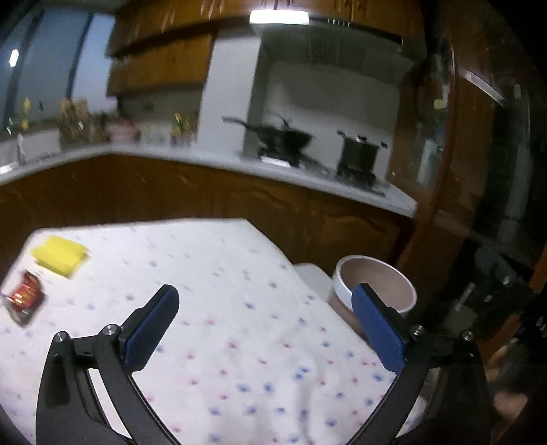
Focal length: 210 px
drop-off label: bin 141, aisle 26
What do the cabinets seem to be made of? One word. Wood
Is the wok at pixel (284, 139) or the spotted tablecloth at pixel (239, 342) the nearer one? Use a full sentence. For the wok at pixel (284, 139) versus the spotted tablecloth at pixel (239, 342), closer to the camera is the spotted tablecloth.
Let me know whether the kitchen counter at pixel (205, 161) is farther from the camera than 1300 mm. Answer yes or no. No.
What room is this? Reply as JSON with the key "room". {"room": "kitchen"}
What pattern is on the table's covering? small scattered purplish spots
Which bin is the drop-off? bin 141
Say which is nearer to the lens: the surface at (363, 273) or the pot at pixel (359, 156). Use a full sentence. In the depth comparison of the surface at (363, 273) and the pot at pixel (359, 156), the closer one is the surface at (363, 273).
